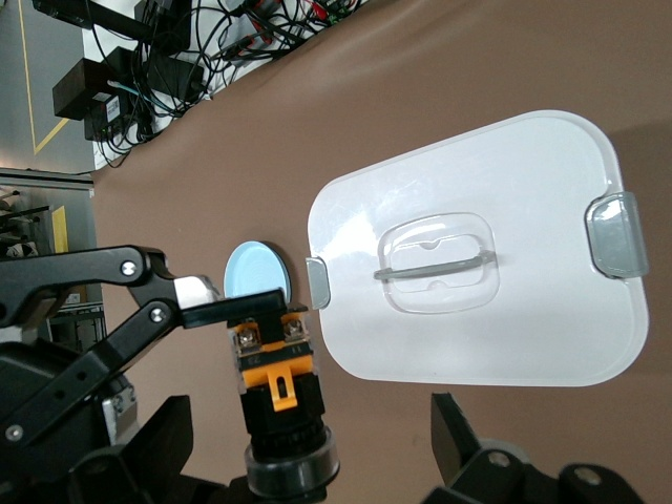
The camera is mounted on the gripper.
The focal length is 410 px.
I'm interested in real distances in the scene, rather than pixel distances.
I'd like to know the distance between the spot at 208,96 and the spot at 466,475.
The spot at 208,96 and the spot at 466,475 are 36.9 in apart.
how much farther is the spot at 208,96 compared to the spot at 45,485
Along the optical axis, the spot at 208,96 lies beyond the spot at 45,485 by 30.8 in.
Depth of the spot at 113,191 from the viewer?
From the viewpoint of this photo, the spot at 113,191 is 46.9 in away.
